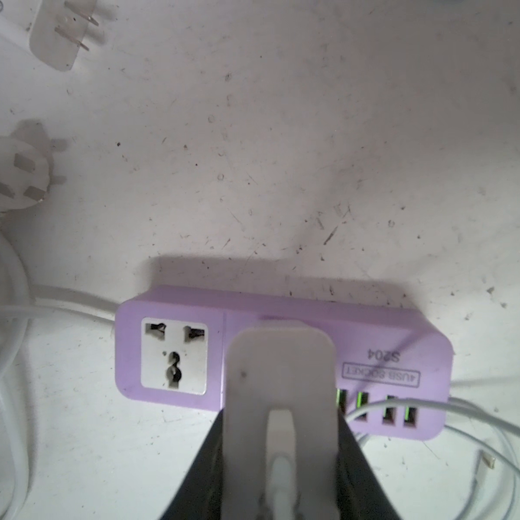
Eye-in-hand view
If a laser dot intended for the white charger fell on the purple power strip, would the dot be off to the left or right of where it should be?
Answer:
Right.
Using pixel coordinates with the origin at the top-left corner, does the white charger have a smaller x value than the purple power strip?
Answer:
Yes.
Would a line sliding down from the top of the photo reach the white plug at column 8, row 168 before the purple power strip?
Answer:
Yes.
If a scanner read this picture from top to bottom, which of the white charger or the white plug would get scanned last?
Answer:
The white plug.
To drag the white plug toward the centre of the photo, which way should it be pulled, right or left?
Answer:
Right.
